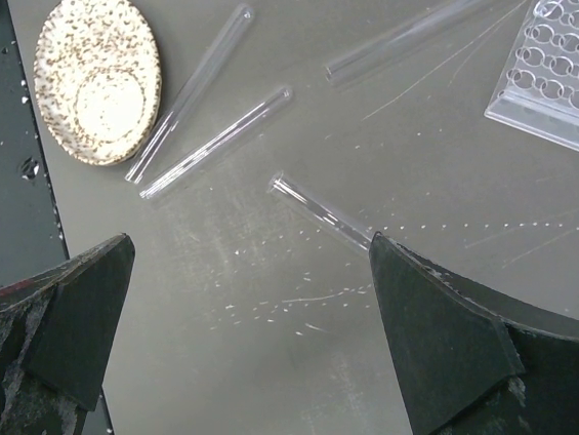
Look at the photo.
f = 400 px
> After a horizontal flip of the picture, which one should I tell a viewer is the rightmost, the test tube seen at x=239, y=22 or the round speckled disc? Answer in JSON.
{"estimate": "the round speckled disc"}
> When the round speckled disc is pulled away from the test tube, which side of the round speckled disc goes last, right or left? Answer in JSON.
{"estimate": "right"}
